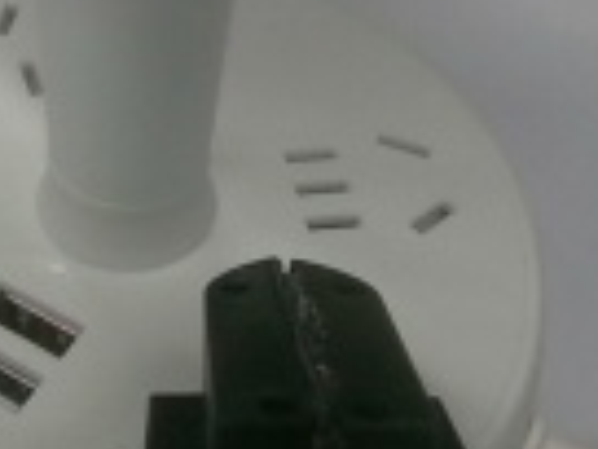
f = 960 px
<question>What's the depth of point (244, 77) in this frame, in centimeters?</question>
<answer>14.9</answer>
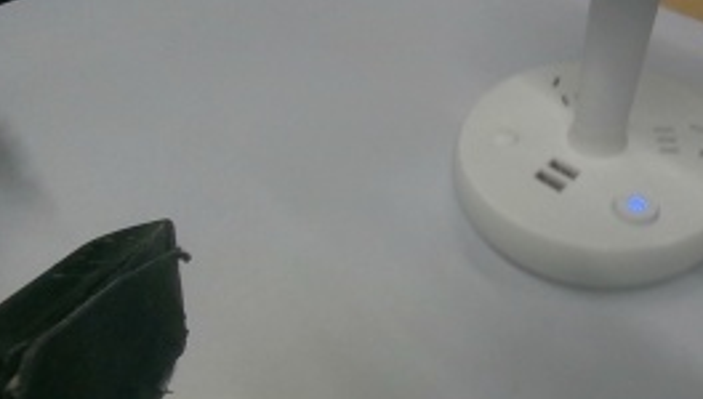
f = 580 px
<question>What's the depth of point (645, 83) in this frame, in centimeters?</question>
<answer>25.1</answer>
